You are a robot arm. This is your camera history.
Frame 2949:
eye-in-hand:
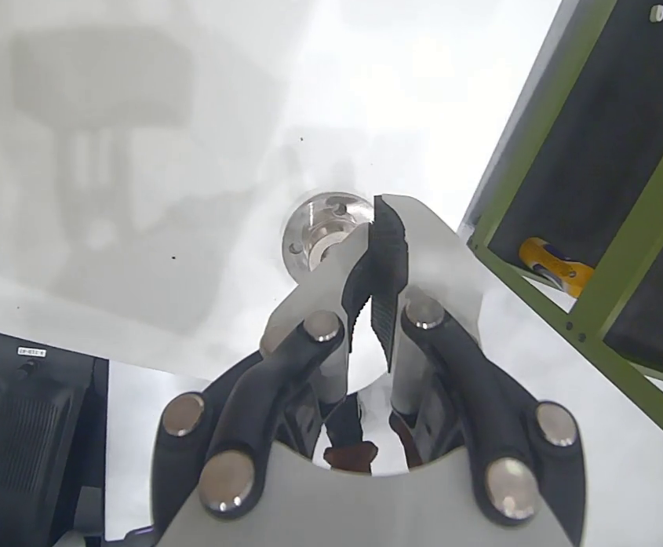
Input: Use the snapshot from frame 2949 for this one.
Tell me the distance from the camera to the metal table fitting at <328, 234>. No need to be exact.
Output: Roughly 7 in.
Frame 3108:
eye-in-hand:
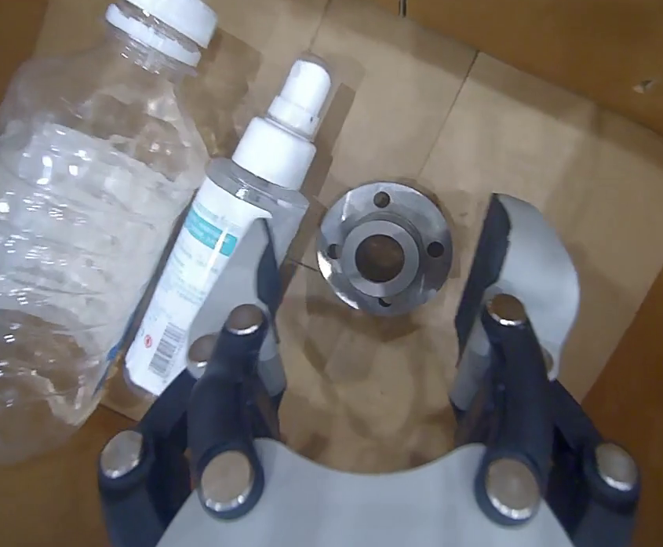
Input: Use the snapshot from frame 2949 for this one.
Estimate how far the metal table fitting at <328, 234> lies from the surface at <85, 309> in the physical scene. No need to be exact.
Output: Roughly 5 in.
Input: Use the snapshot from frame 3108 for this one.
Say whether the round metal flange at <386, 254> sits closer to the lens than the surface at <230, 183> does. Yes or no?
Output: No.
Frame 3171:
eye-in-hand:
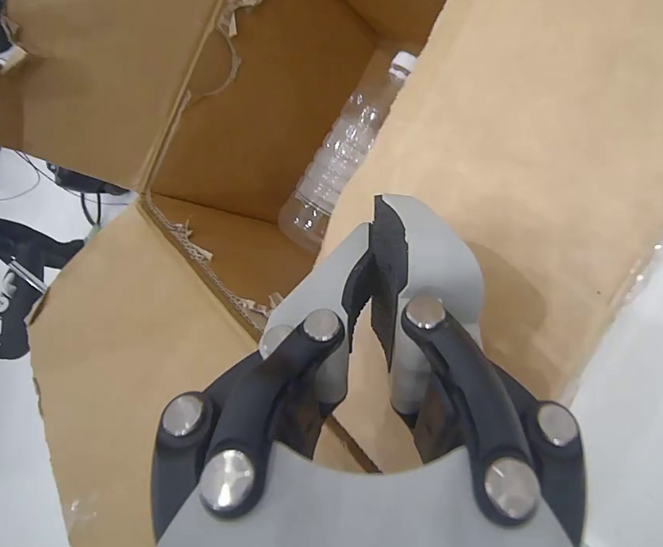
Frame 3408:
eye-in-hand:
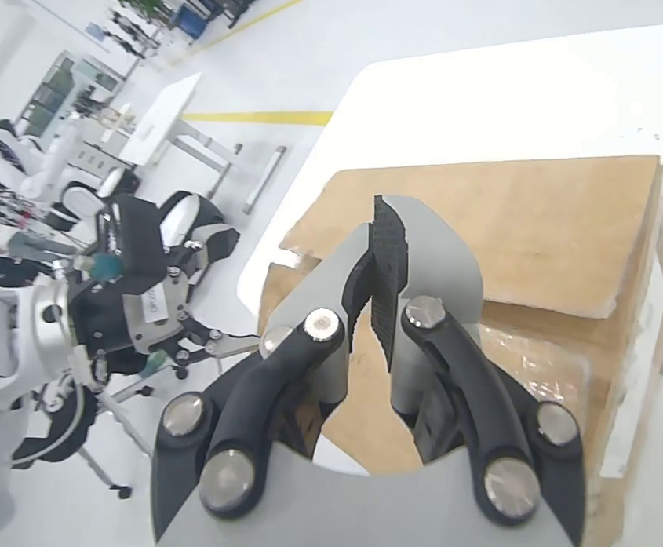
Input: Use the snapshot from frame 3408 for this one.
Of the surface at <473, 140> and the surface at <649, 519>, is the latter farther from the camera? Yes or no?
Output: No.
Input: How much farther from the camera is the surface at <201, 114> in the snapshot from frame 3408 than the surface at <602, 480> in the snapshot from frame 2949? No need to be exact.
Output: 102 in.
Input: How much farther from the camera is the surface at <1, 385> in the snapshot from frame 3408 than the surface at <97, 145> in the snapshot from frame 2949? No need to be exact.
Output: 5 in.
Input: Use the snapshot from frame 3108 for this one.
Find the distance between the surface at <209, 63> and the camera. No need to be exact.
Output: Roughly 6 in.
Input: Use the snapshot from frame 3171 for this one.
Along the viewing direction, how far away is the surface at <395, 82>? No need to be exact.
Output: Roughly 13 in.
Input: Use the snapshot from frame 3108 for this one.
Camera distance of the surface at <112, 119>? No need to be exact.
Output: Roughly 5 in.
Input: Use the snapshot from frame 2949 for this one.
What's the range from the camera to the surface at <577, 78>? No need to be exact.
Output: Roughly 23 in.
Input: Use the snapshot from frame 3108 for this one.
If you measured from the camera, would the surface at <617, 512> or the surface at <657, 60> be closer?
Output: The surface at <617, 512>.
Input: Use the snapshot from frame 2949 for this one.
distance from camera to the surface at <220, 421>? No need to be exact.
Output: Roughly 3 in.
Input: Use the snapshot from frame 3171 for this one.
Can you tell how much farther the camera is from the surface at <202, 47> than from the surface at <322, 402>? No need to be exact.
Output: Roughly 7 in.
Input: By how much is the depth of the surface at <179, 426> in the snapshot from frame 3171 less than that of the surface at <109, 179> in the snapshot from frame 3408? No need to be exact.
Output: 138 in.
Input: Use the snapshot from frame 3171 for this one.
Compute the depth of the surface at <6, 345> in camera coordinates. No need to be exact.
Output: Roughly 58 in.
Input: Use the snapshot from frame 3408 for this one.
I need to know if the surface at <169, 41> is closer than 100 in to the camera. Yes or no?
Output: No.
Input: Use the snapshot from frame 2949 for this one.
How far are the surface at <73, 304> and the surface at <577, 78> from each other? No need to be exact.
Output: Roughly 30 in.
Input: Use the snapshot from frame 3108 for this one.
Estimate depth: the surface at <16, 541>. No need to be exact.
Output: Roughly 6 in.
